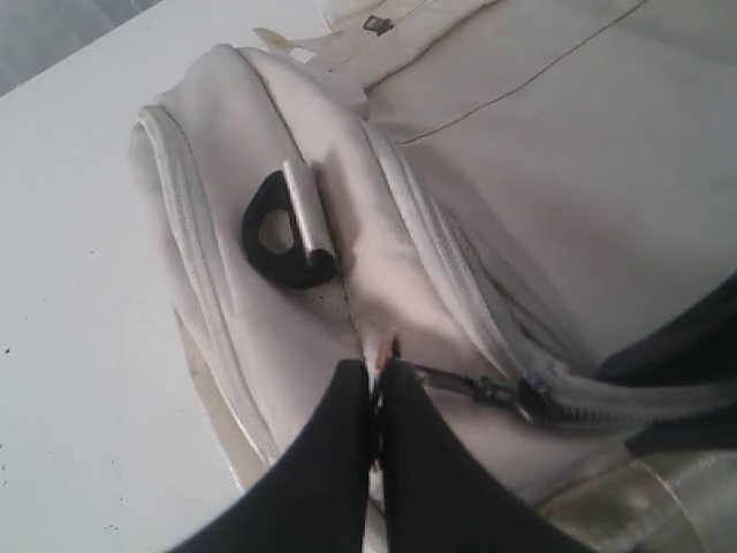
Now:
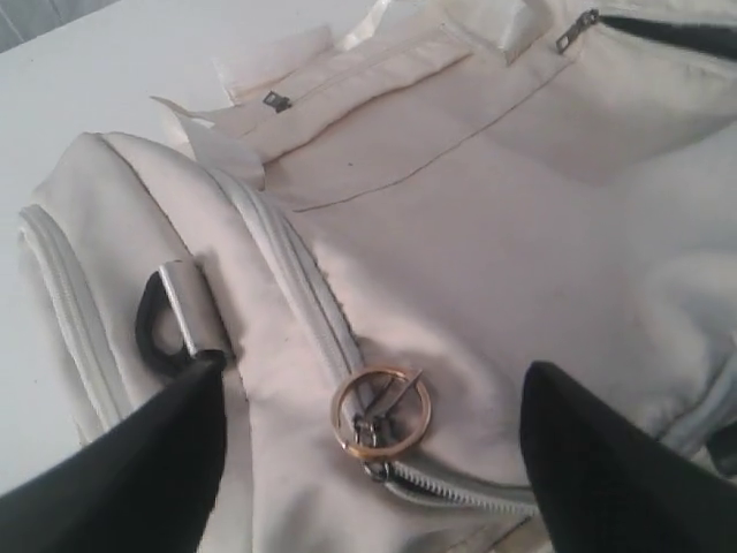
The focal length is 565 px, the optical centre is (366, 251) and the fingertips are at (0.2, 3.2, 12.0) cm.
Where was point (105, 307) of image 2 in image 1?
[215, 201]
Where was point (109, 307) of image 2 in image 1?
[219, 202]
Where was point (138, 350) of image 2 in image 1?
[243, 245]
